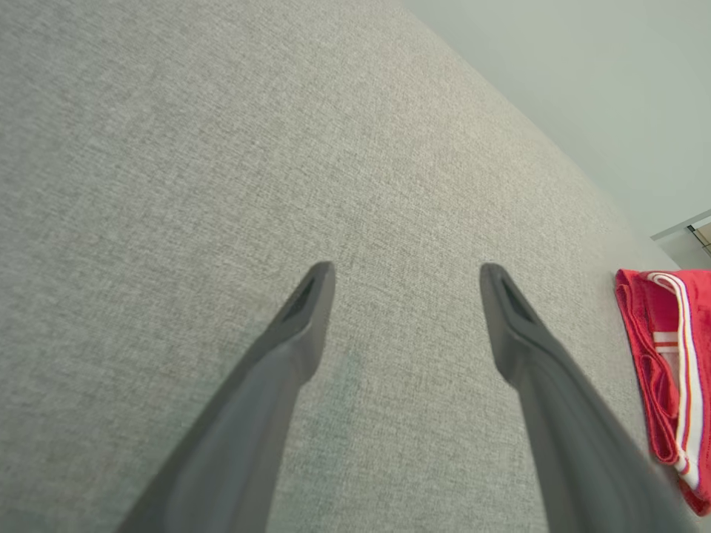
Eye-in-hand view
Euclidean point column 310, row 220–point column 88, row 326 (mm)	77
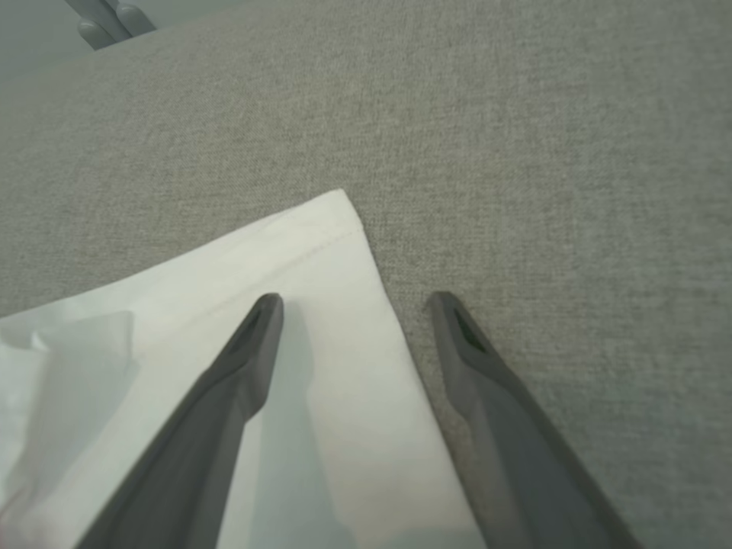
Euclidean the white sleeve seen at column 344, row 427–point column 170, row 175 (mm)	113
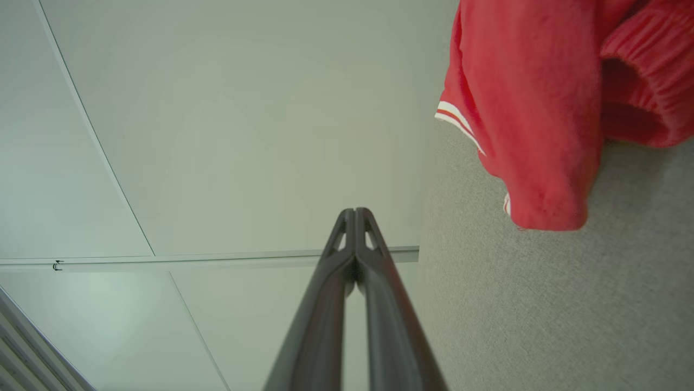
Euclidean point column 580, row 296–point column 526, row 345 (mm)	66
